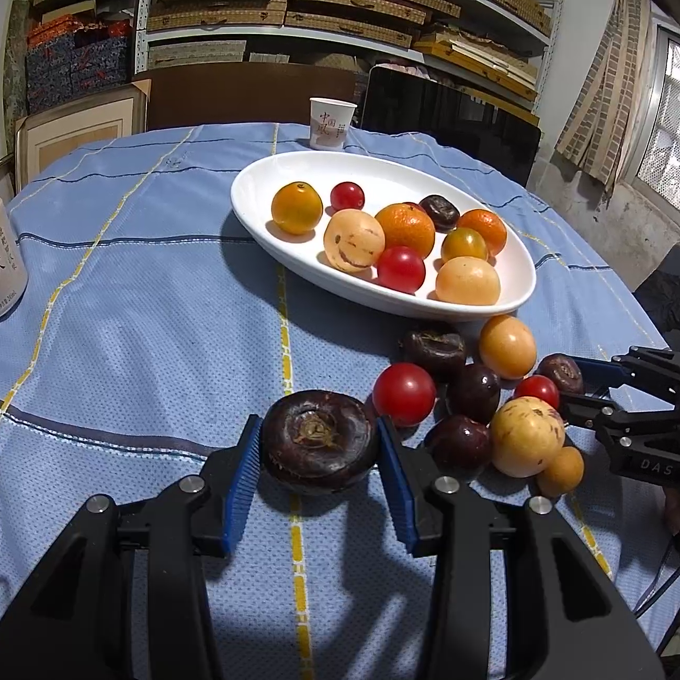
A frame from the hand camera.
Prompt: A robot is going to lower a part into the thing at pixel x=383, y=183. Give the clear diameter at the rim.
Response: 24.7 cm

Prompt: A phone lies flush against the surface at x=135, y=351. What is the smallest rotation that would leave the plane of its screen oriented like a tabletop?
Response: 0°

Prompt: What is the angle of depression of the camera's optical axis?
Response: 47°

